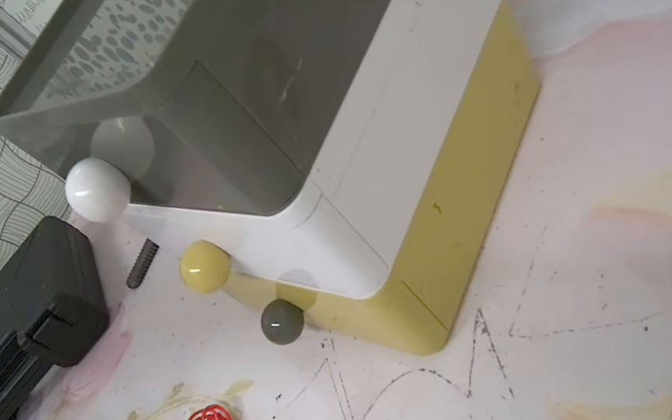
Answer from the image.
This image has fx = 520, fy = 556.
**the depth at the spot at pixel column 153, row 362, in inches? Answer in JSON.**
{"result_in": 18.0}

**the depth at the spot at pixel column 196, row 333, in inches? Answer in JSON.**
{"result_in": 17.5}

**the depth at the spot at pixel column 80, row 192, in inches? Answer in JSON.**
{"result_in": 9.7}

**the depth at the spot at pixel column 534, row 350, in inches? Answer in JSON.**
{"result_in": 10.7}

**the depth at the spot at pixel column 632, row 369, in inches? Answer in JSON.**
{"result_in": 9.5}

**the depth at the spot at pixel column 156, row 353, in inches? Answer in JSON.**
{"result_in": 18.2}

